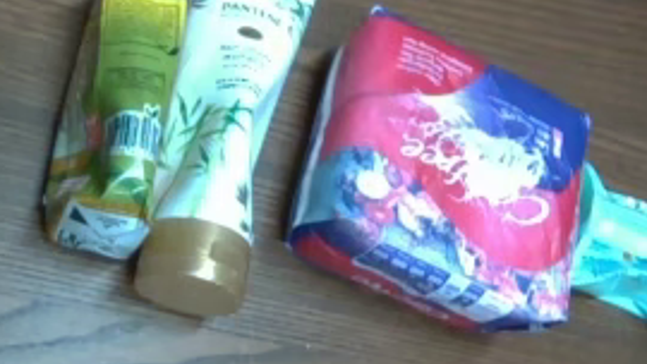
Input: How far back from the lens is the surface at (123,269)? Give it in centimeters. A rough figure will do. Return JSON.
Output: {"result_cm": 35}
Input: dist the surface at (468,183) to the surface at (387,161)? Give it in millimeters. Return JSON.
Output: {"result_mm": 42}
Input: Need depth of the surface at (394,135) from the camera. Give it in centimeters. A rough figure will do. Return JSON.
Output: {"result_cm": 37}
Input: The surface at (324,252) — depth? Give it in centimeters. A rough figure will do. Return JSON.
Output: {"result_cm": 37}
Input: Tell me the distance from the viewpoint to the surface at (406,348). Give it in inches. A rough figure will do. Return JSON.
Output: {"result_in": 16}
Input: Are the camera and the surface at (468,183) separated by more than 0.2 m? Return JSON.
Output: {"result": true}
